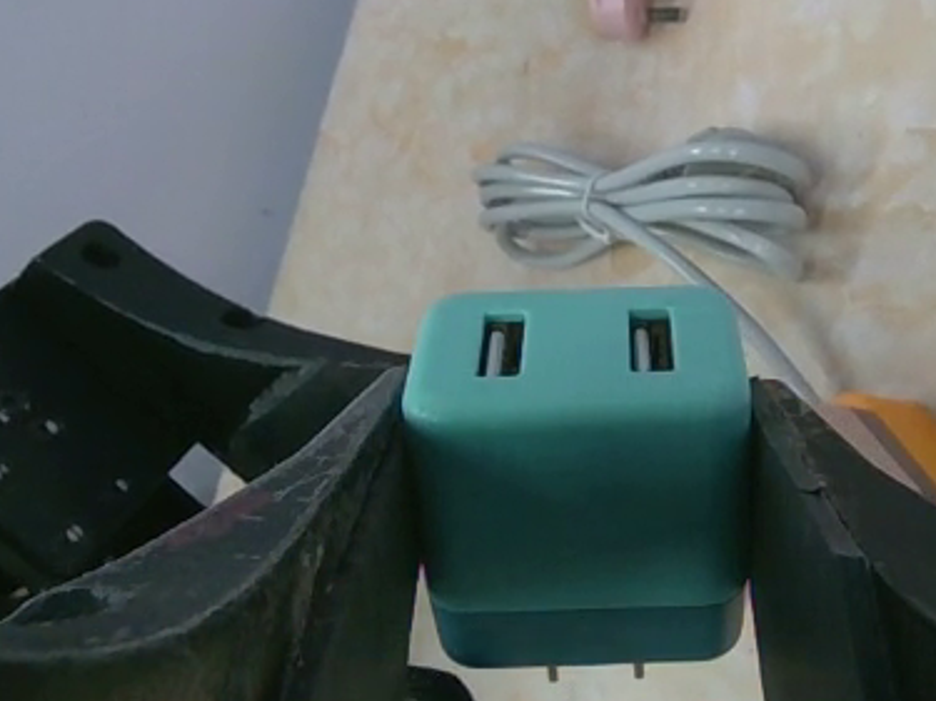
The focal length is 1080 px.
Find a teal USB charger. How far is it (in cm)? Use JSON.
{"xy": [577, 390], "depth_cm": 12.6}
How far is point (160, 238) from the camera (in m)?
0.69
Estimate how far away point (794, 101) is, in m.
0.41
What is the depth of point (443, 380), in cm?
12.8
